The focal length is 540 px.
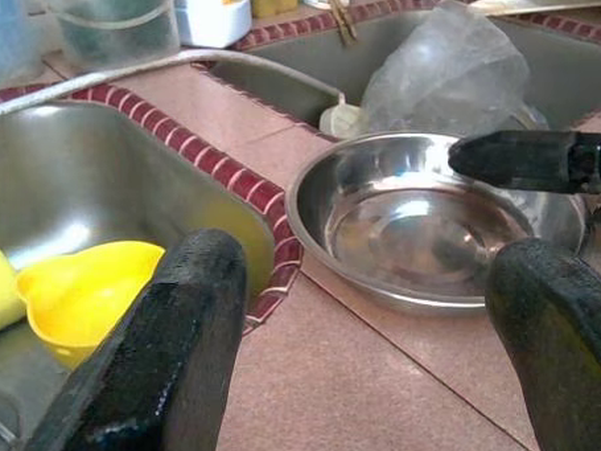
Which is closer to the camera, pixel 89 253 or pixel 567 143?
pixel 567 143

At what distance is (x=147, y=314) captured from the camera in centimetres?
7.3

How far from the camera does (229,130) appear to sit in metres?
0.385

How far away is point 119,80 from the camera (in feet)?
1.514

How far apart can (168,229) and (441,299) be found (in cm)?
27.6

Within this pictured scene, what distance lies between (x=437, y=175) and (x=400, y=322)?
11.6 centimetres

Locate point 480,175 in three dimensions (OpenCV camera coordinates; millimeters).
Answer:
(99, -28, 288)

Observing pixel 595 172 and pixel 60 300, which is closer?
pixel 595 172

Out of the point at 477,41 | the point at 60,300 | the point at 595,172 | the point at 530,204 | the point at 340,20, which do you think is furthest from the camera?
the point at 340,20

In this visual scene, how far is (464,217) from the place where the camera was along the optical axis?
0.299 m

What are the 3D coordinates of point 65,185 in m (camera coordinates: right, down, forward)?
(-0.205, -0.035, 0.476)

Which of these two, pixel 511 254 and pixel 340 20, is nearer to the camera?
pixel 511 254

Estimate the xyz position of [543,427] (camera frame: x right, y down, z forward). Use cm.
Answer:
(3.8, 3.2, 8.1)

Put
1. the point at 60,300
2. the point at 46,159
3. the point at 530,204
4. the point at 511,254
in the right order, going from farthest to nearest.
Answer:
the point at 46,159
the point at 60,300
the point at 530,204
the point at 511,254

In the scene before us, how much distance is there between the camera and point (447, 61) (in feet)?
2.040

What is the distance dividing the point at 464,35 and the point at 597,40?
0.481ft

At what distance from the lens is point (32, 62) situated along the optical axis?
45.6 centimetres

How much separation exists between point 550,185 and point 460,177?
0.063 metres

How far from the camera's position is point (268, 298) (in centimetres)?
24.7

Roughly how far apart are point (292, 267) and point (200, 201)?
13.1cm

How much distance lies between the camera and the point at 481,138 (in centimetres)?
28.8

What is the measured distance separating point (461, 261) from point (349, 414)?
11.8cm

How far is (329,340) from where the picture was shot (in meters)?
0.224
